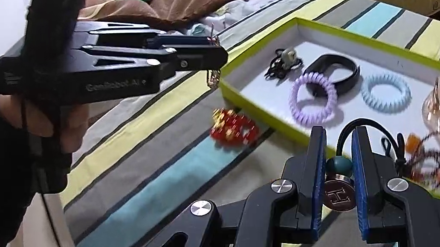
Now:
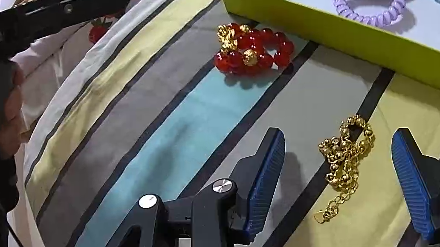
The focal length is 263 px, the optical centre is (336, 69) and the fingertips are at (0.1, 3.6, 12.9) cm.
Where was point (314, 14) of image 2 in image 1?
[268, 116]
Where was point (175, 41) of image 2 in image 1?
[187, 111]
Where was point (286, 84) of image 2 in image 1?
[250, 154]
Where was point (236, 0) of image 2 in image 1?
[227, 92]
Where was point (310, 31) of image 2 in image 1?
[269, 123]
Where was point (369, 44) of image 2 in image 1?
[298, 137]
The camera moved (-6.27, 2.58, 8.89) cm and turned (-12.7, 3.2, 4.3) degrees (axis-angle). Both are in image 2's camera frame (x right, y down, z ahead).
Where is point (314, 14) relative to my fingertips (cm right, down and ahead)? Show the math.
Match in image 1: (268, 116)
Lens distortion: small
With the camera's turn undone = (268, 116) rotated by (12.7, -3.2, -4.3) degrees = (255, 63)
Parallax in x = 255 − 314 = -59 px
Pixels from centre = 255 − 336 = -81 px
Depth = (focal length × move right − pixels from centre × move ahead) ÷ parallax = (263 × (-6.27) − (-81) × 8.89) ÷ (-59) = (-1649.01 − (-720.09)) ÷ (-59) = -928.92 ÷ (-59) = 15.7 cm
Right of the camera = (x − centre x) × depth ÷ focal length = (314 − 336) × 15.7 ÷ 263 = -1.3 cm
Down from the camera = (y − centre y) × depth ÷ focal length = (14 − 69) × 15.7 ÷ 263 = -3.3 cm
Offset = (right, down, depth) − fingertips = (-1.3, -3.3, 15.7) − (0.1, 3.6, 12.9) = (-1.4, -6.9, 2.8) cm
Between the fingers? no
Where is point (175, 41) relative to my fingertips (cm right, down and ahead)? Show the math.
Match in image 1: (187, 111)
Lens distortion: too large to triangulate
Depth ≈ 18.1 cm
Right of the camera ≈ -12.8 cm
Down from the camera ≈ -2.3 cm
Offset = (right, down, depth) − fingertips = (-12.8, -2.3, 18.1) − (0.1, 3.6, 12.9) = (-12.9, -5.9, 5.2) cm
Between the fingers? no
